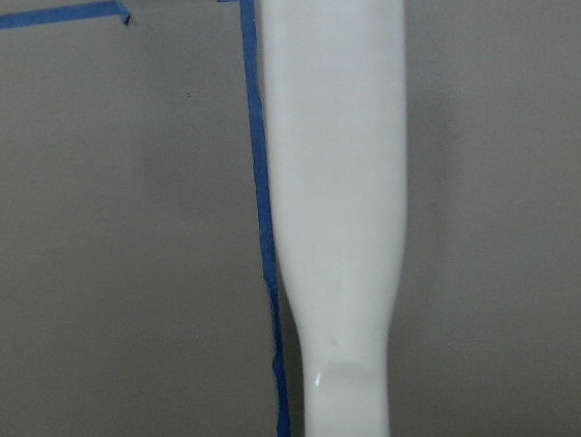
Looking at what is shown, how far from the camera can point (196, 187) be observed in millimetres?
339

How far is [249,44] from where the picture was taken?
327 millimetres

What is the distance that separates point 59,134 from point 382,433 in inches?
12.12

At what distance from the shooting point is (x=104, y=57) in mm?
337

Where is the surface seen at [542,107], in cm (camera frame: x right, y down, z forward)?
(16.8, -7.4, 31.4)

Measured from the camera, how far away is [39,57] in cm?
34.1

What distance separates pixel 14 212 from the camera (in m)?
0.35

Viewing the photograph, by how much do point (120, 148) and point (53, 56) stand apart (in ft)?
0.26

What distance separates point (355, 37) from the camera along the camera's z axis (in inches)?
5.14

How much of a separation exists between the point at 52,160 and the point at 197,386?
0.20 metres

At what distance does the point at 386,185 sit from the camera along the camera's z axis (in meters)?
0.13

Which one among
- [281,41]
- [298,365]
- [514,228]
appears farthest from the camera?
[298,365]

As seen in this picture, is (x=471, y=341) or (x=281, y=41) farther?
(x=471, y=341)

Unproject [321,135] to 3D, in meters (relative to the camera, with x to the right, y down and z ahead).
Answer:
(0.009, -0.023, 0.132)

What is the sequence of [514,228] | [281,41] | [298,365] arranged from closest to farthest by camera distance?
[281,41] < [514,228] < [298,365]

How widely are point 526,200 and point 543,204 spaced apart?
1.1 cm

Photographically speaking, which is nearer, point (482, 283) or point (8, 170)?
point (482, 283)

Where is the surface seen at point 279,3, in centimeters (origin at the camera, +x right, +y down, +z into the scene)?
(-0.3, -6.0, 13.4)

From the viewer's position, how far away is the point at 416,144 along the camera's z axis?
32.3 cm

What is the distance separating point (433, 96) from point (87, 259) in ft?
0.89

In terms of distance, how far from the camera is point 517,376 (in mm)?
330

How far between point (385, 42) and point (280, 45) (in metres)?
0.03

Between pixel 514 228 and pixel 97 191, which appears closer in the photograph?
pixel 514 228
